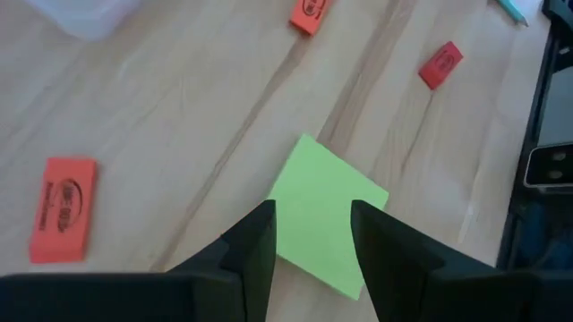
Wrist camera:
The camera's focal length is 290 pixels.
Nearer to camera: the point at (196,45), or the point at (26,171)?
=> point at (26,171)
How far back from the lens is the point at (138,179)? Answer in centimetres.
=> 15.1
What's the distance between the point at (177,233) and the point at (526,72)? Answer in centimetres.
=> 36.2
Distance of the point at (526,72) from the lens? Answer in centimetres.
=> 29.6
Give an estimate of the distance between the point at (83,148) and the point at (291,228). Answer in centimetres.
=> 11.4
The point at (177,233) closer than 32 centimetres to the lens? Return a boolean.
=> True
